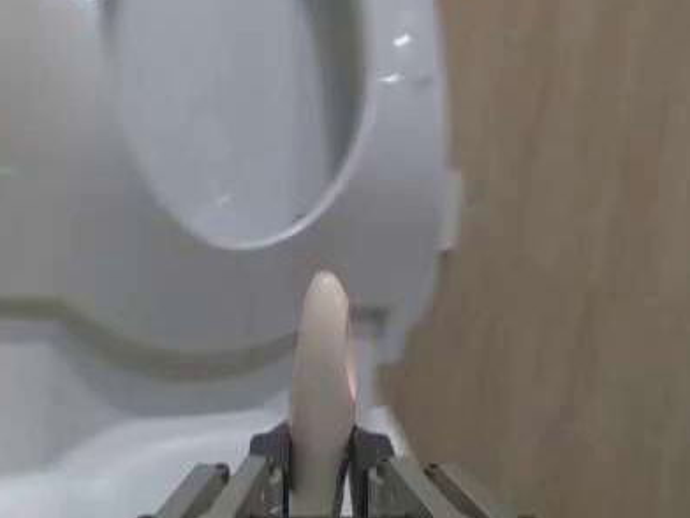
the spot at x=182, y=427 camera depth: 0.400 m
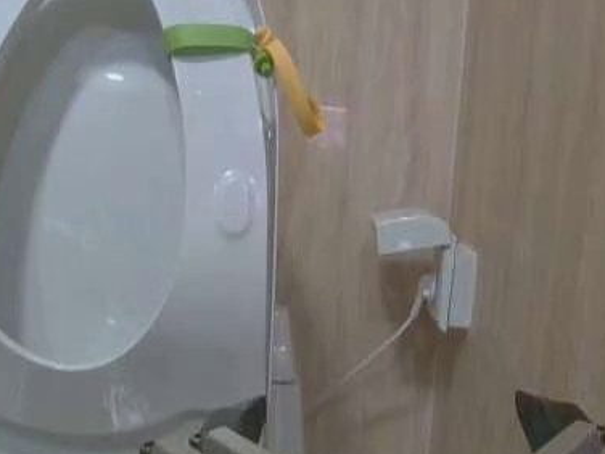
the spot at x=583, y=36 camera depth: 0.522 m
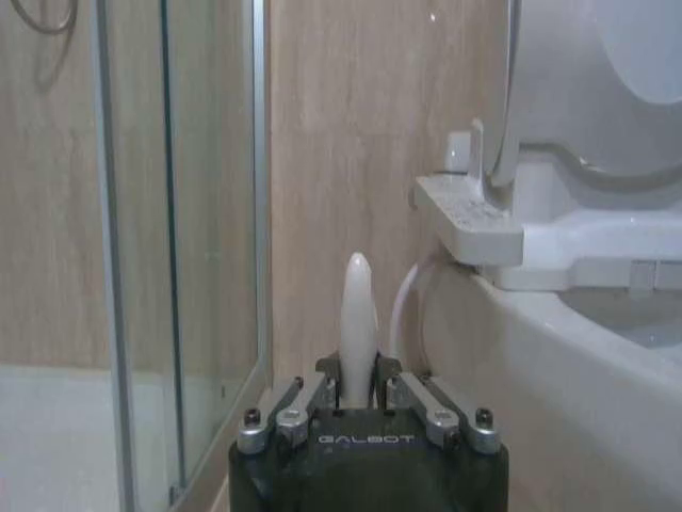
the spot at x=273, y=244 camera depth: 0.830 m
